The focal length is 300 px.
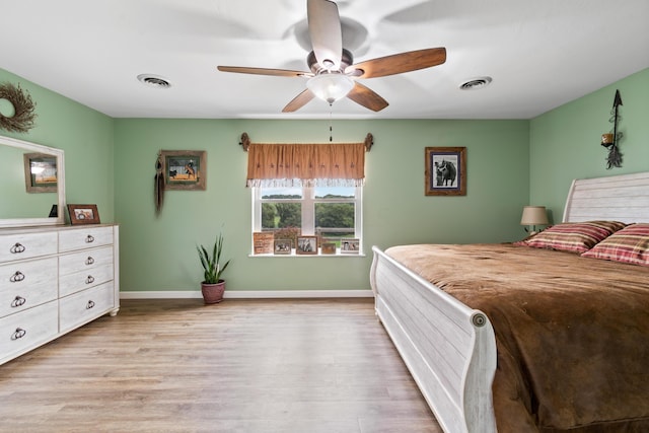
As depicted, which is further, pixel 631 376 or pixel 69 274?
pixel 69 274

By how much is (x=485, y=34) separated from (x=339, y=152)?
2.06 meters

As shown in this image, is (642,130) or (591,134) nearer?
(642,130)

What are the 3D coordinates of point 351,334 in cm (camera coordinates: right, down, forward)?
(25, 107, 272)

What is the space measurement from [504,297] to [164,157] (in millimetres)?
3943

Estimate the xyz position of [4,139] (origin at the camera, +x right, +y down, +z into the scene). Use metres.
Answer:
(-2.69, -0.65, 2.51)

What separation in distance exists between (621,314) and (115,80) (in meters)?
3.79

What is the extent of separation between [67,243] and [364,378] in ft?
9.14

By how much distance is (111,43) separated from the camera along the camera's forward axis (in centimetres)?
210

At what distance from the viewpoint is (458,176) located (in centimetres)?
389

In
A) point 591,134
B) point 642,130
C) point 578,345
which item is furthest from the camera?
point 591,134

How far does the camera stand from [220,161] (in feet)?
12.6

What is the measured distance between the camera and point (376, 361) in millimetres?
2250

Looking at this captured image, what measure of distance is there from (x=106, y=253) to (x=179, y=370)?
1768 millimetres

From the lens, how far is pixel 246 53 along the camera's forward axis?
7.31 ft

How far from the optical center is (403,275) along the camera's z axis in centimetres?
217

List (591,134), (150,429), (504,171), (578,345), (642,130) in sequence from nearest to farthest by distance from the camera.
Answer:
(578,345), (150,429), (642,130), (591,134), (504,171)

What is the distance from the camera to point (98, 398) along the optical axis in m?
1.85

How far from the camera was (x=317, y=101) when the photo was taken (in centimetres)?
322

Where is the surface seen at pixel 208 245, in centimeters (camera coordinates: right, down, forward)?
(-150, 38, 386)

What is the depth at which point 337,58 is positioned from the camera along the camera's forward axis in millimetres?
1759

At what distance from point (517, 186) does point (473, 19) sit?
2.74 metres

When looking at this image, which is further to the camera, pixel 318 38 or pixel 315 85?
pixel 315 85
